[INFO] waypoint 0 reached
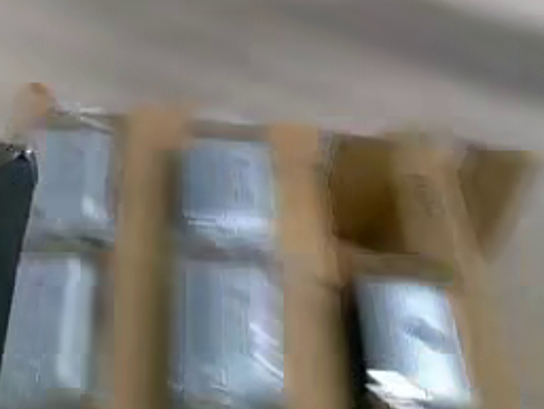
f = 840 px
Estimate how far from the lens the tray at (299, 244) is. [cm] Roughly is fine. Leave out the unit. 23
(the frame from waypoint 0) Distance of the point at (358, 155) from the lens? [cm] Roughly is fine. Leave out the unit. 27
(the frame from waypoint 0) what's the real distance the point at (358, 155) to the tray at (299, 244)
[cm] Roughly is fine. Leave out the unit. 5
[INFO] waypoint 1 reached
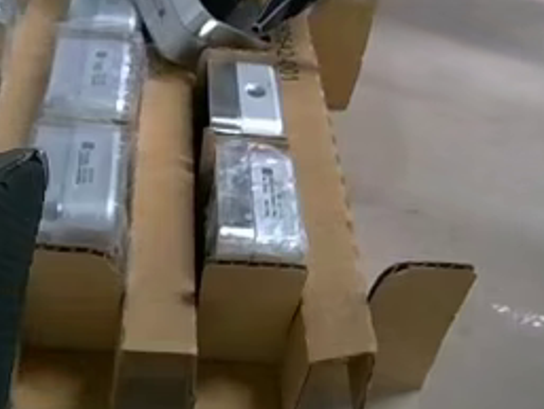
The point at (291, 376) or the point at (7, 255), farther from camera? point at (291, 376)
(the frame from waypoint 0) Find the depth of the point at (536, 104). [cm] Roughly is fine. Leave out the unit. 37
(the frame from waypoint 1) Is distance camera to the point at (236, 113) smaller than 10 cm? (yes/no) no
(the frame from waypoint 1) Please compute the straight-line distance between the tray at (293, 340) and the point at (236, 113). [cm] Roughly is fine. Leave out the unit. 7
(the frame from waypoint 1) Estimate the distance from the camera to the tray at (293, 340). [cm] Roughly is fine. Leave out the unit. 21
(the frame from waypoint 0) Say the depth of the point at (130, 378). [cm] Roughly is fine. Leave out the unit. 20
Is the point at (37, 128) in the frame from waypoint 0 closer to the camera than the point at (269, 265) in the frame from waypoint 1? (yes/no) no
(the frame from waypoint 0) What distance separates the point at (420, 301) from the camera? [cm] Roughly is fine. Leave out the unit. 22
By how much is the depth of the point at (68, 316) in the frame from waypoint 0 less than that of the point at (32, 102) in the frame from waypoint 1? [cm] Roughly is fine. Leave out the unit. 5
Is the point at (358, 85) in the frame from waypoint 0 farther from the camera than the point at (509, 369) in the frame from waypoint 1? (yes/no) yes
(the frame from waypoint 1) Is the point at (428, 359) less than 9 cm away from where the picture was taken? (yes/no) no
